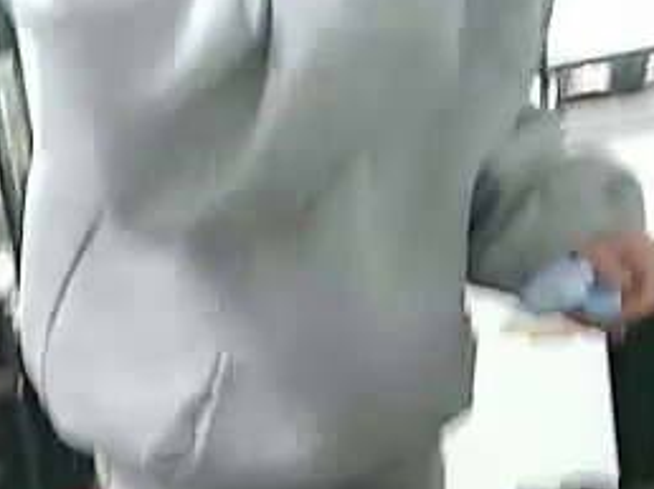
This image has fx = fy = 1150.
- sensor-to-spot at [358, 434] distance: 677 millimetres
- the spot at [553, 257] range from camera: 765 millimetres
- the spot at [234, 437] distance to camera: 663 millimetres
- camera-to-spot at [188, 447] distance: 665 millimetres
- the spot at [259, 269] distance from viewpoint: 632 millimetres
